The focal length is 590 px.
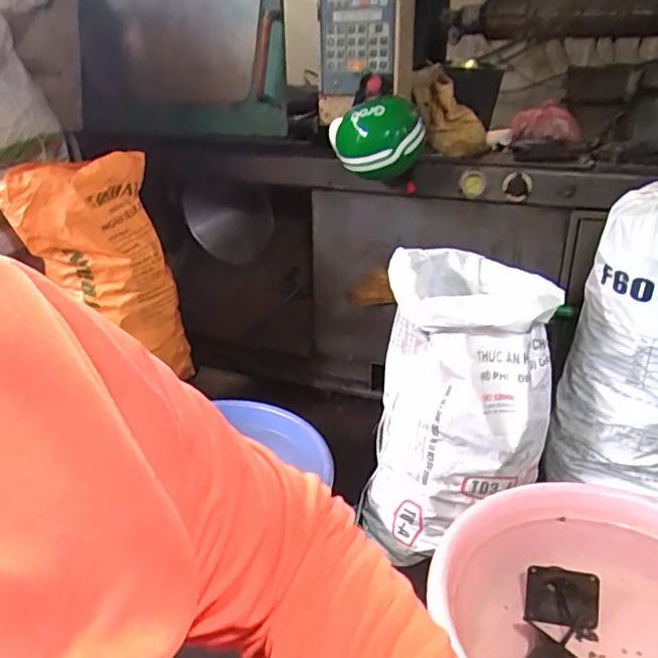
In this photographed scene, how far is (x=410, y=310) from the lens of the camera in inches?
49.04

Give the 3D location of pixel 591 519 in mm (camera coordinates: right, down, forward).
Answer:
(379, 276, 849)

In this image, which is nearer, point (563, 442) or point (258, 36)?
point (563, 442)

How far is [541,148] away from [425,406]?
1062 millimetres

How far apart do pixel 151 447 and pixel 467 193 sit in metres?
1.669

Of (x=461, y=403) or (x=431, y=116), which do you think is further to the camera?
(x=431, y=116)

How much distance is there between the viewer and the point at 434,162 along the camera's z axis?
184.6cm

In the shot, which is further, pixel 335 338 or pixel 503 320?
pixel 335 338

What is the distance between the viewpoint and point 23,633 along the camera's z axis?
6.96 inches

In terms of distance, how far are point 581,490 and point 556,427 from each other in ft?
2.151

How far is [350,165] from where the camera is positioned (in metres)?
1.714

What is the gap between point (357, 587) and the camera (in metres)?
0.318

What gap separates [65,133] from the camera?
84.54 inches

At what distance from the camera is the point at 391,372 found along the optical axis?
4.561 ft

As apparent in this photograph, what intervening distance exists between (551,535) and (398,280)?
62.7cm

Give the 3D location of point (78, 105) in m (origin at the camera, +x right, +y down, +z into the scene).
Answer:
(-0.931, -0.833, 2.184)

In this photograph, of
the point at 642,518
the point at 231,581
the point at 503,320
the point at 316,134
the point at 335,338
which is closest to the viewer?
the point at 231,581

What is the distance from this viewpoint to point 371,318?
2012 mm

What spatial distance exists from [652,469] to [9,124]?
1.979 m

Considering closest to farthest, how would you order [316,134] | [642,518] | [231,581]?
[231,581] < [642,518] < [316,134]

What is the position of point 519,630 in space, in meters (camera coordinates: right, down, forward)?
(0.240, 0.380, 0.739)

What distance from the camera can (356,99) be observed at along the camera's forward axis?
1.835 meters

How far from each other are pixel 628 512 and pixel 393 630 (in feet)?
2.200
